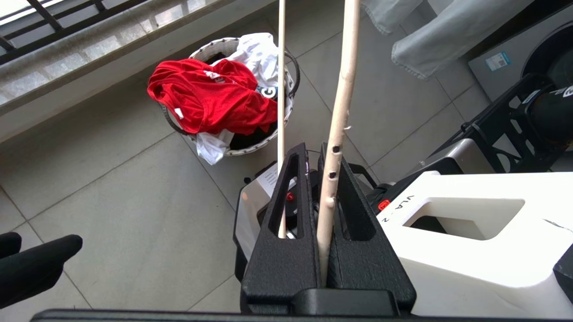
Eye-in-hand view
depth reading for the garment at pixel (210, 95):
826 millimeters.
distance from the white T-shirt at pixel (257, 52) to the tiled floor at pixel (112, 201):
767 millimeters.
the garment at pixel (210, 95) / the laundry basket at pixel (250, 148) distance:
193 millimeters.
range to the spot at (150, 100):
1142 millimeters.
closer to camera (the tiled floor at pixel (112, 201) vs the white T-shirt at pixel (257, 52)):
The white T-shirt.
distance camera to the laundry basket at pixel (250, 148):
902 millimeters.
